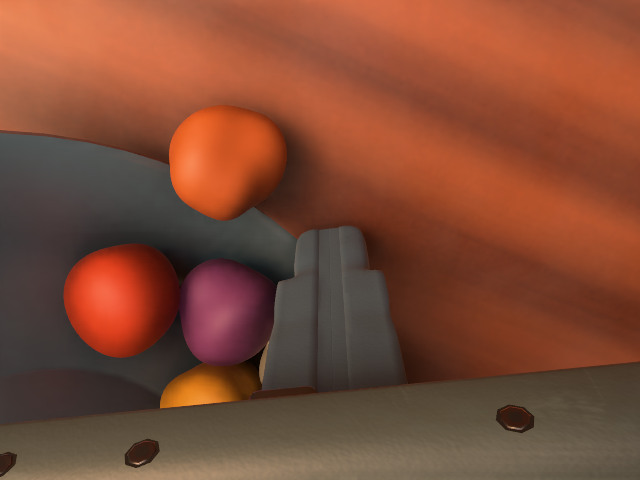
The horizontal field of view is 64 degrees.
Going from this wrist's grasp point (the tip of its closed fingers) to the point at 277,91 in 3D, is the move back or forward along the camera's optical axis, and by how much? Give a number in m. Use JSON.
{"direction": "back", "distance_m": 0.018}

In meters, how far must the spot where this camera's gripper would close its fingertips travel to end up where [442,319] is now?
0.047

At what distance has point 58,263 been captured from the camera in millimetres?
150

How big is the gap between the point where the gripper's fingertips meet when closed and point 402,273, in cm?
2.5

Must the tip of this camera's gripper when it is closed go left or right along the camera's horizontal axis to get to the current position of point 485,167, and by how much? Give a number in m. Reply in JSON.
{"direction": "right", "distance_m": 0.046}

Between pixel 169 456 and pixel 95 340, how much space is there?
0.079m

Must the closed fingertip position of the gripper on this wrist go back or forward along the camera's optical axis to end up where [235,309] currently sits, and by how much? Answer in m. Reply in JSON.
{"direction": "back", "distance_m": 0.023}

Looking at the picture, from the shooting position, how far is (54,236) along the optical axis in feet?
0.478

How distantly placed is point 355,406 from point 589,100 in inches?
4.73

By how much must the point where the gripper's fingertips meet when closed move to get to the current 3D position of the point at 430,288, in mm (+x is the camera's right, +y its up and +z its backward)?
(33, -11, -10)

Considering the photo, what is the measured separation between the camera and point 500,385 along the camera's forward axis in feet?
0.239

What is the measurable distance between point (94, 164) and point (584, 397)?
0.124 m

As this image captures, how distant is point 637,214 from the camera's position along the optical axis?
16.1 centimetres

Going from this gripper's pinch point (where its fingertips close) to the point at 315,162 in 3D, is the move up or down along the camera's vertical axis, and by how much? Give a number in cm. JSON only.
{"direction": "up", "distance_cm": 2.8}

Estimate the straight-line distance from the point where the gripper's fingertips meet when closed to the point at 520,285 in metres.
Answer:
0.065

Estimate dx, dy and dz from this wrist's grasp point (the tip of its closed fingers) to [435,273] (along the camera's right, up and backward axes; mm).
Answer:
(34, -6, -7)

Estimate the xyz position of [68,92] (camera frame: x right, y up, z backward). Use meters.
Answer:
(-0.071, 0.042, -0.146)

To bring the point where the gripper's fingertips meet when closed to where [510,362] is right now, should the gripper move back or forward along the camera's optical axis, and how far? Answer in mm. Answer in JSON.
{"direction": "forward", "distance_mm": 24}

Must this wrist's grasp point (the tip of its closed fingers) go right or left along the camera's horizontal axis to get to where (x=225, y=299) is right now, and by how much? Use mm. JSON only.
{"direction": "left", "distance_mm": 30}

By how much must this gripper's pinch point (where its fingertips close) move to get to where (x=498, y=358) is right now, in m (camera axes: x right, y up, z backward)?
(0.061, -0.038, -0.023)
